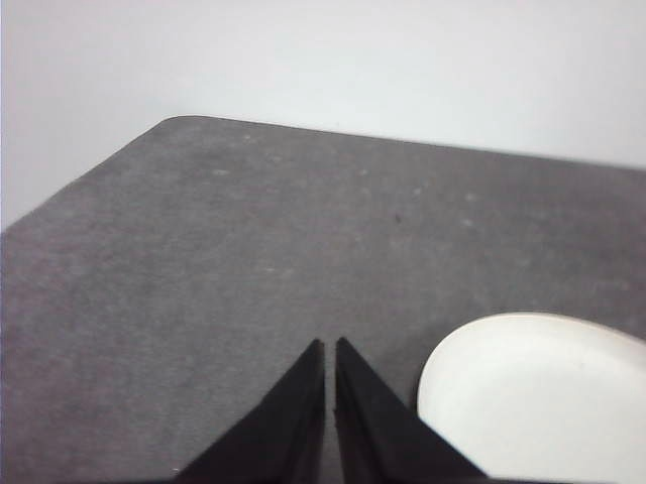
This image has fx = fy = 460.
* **viewer distance to the white plate at 540,398:** 11.5 in
* **depth of the surface at 620,386:** 12.2 in
* **distant one of the surface at 572,227, the surface at 247,117:** the surface at 247,117
* **depth of the surface at 466,288:** 15.3 in
* **the surface at 368,451 z-depth:** 2.9 in
* **depth at the surface at 90,272:** 14.0 in
* **the white plate at 540,398 to the surface at 620,386 dist:** 2.5 in
